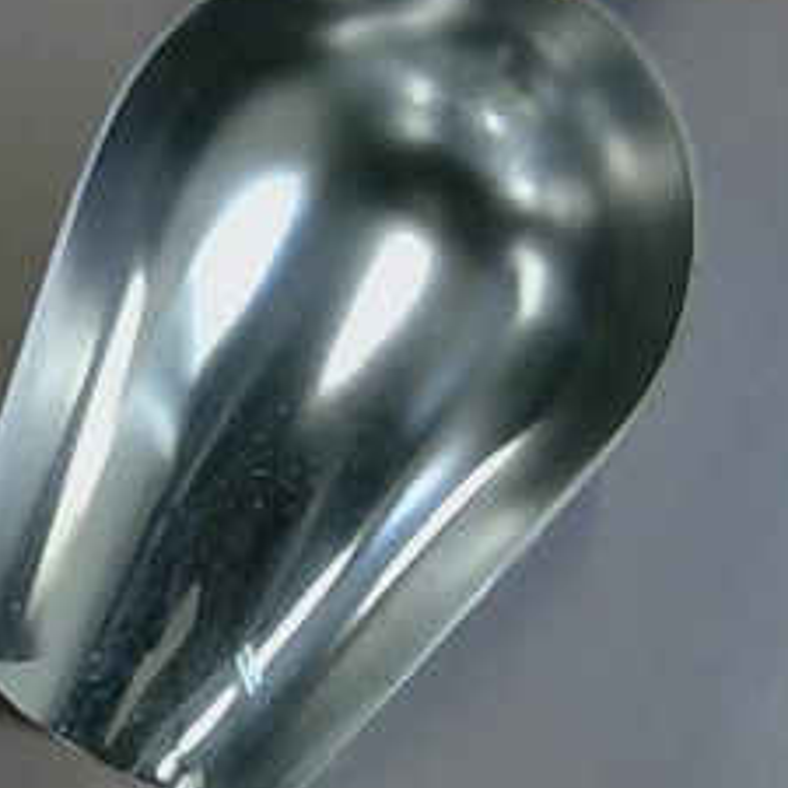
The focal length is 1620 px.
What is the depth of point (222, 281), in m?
0.270
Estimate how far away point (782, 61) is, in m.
0.299
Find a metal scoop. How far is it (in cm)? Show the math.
Pixel: (358, 306)
Endpoints: (121, 91), (670, 338)
Apparent size = √((670 - 121)² + (338 - 91)²) = 602 px
Physical size ≈ 9.5 cm
Depth = focal length × physical size / apparent size = 1620 × 9.5 / 602 = 25.6 cm
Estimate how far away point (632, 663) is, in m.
0.291
